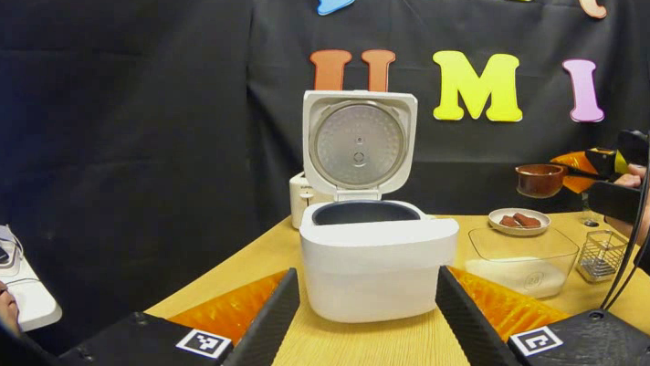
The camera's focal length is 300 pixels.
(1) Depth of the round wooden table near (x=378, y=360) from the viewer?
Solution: 31.0 cm
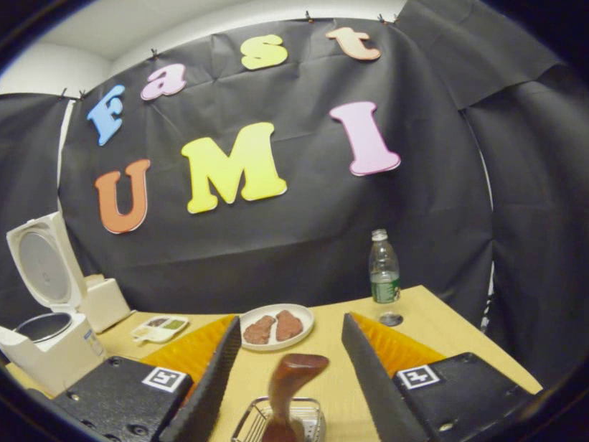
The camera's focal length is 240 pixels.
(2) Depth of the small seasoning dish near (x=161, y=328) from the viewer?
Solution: 49.8 cm
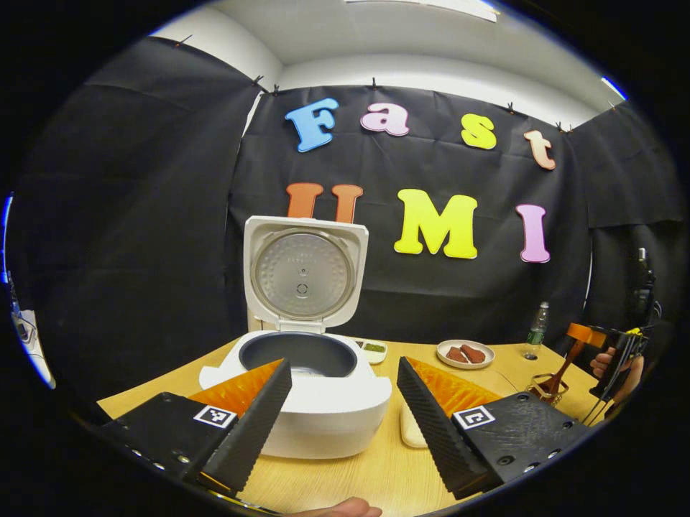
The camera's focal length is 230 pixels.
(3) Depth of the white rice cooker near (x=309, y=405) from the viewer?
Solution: 17.0 cm
